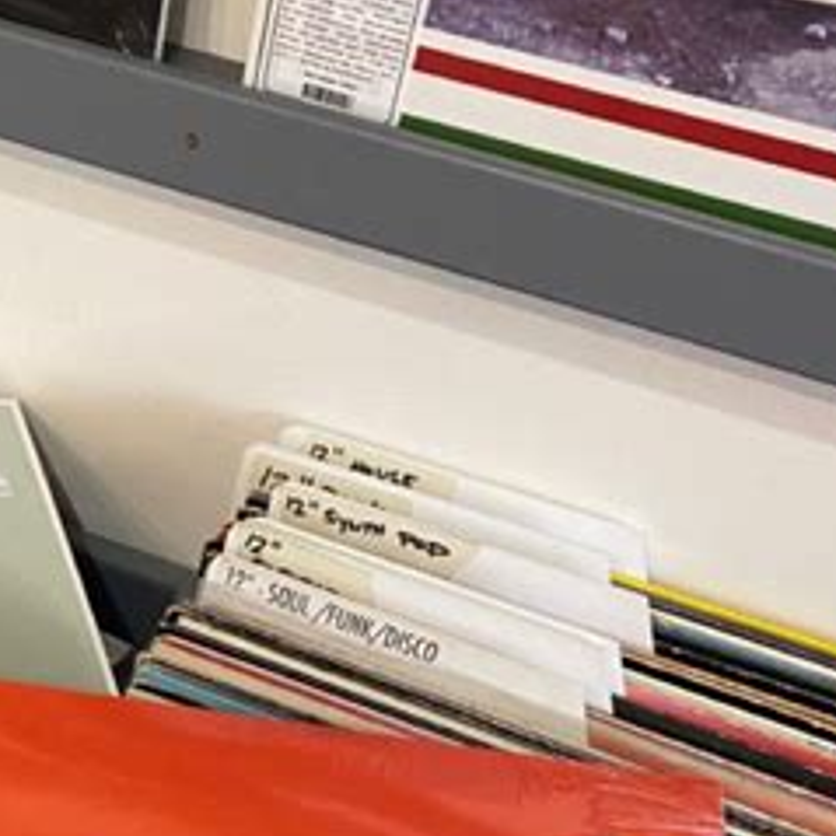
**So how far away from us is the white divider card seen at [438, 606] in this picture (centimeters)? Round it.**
Roughly 127 centimeters.

